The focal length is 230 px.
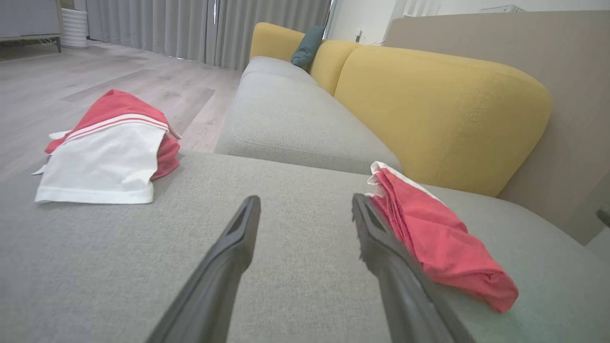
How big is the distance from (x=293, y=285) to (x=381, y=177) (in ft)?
0.535

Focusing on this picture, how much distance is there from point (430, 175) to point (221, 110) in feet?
5.045

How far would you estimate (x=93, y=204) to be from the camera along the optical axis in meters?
0.250

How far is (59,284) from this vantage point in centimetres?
17.4

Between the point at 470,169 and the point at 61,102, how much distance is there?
196.1cm

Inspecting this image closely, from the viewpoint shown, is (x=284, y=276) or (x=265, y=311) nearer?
(x=265, y=311)

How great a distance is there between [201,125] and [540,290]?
5.078 ft

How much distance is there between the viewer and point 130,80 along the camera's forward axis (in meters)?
1.814

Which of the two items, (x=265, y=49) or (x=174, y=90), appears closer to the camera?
(x=174, y=90)

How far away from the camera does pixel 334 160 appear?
648 mm

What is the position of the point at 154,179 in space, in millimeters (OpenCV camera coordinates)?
(-203, -4, 309)

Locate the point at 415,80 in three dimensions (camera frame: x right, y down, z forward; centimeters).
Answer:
(38.6, -35.6, 80.2)

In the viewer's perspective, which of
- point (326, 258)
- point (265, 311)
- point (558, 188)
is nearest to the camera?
point (265, 311)

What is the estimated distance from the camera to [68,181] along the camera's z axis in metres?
0.247

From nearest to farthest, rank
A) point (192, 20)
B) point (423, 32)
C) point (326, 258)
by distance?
point (326, 258)
point (423, 32)
point (192, 20)

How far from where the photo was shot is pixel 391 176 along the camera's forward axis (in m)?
0.293

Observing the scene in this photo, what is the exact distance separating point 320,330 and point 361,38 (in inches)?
93.49

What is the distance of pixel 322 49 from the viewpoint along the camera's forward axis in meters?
2.041

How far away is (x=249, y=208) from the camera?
0.093 m

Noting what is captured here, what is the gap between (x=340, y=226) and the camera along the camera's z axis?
307mm

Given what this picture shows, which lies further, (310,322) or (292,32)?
(292,32)

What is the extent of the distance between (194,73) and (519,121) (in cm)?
287.9

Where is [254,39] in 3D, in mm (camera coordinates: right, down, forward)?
(-548, -1556, 2499)
